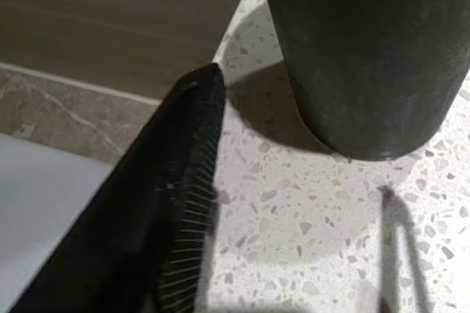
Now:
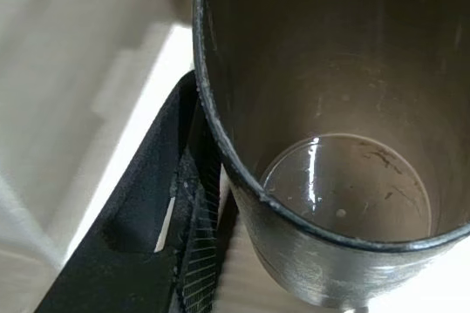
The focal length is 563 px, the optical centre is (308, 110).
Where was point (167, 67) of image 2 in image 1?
out of view
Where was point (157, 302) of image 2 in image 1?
on the gripper
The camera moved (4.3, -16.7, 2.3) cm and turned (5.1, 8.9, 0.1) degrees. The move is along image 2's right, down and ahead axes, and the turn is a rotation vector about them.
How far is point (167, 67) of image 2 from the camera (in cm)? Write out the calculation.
In image 1: out of view, so can't triangulate
Estimated depth ≈ 29.4 cm
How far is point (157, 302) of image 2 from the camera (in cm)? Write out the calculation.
In image 1: it moves with the camera, so can't triangulate
Estimated depth ≈ 7.8 cm
